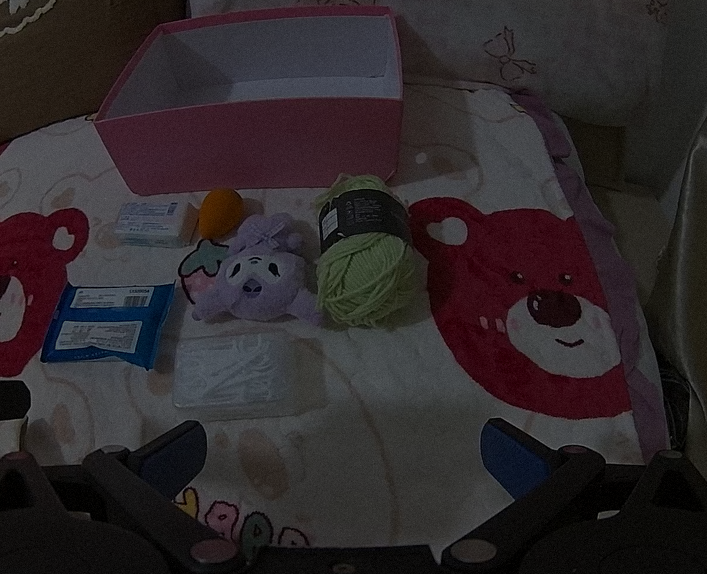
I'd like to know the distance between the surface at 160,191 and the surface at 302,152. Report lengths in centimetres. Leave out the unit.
16.3
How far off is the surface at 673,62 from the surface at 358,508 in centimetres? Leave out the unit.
84.2
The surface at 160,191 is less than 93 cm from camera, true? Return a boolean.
True
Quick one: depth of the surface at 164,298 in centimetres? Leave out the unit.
35.5
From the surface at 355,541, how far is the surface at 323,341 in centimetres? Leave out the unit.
15.4
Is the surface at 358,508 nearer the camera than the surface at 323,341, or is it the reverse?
surface at 358,508
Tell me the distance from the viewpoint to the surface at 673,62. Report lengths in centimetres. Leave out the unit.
55.0
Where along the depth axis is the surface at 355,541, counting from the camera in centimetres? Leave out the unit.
26.4
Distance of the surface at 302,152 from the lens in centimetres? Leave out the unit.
38.6
